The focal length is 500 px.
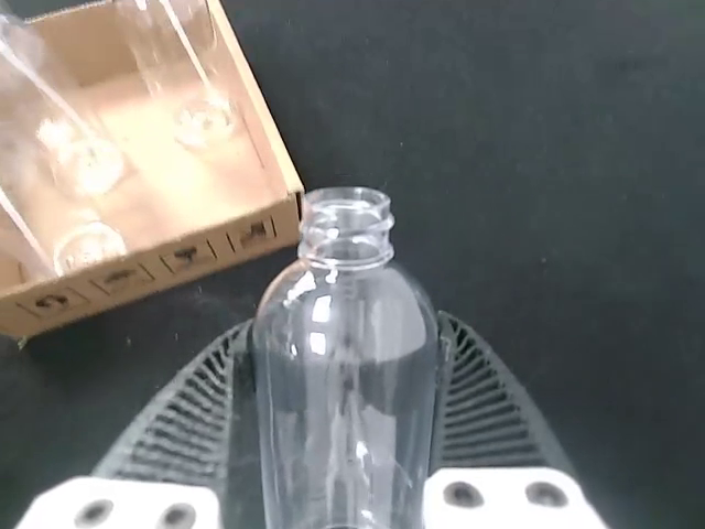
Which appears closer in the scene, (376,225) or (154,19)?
(376,225)

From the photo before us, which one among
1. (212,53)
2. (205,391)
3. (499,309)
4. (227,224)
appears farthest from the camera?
(212,53)

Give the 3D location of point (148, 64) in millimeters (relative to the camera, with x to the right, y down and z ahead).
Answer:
(-118, -116, 300)

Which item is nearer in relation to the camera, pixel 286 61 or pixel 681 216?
pixel 681 216

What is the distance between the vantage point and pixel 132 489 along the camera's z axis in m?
0.090

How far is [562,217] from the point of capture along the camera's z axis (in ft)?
0.903

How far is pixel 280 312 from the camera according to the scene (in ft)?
0.420

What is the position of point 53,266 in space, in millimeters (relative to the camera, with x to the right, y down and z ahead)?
(-154, 4, 264)

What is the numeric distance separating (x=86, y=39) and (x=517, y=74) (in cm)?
25.8

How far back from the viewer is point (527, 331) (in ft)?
0.824

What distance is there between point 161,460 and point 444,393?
0.202 ft

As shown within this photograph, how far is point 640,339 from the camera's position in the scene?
0.249 metres

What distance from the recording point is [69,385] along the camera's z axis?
0.801ft

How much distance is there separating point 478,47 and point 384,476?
0.283 meters

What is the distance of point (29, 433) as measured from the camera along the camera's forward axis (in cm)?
23.6

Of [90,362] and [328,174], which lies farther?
[328,174]

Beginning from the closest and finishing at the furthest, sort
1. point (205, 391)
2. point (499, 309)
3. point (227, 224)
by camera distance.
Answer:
point (205, 391) < point (227, 224) < point (499, 309)

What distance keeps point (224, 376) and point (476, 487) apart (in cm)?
6.3

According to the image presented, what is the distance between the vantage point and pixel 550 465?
0.094m

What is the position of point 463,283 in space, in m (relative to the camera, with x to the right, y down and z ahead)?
(0.062, 0.013, 0.261)

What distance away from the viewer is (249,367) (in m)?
0.132

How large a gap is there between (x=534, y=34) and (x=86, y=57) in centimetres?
27.8

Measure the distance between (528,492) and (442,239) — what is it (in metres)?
0.190
